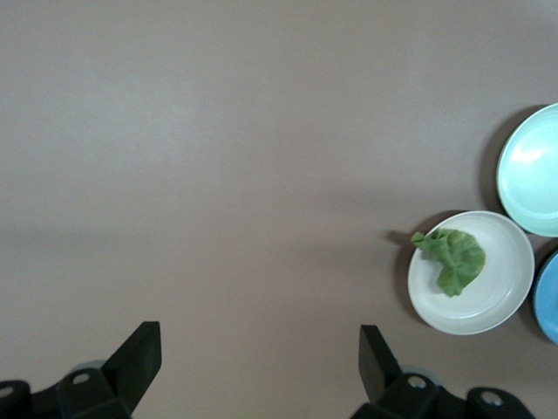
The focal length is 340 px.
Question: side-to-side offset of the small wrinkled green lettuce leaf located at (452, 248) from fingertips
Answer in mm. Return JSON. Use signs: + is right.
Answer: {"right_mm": 265}

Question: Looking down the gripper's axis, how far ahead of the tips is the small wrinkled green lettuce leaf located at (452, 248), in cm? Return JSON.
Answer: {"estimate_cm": 34.1}

